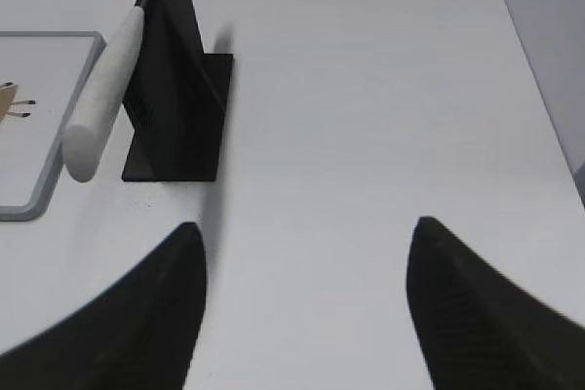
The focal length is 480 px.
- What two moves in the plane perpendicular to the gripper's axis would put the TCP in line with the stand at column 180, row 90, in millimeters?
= left by 100 / down by 37
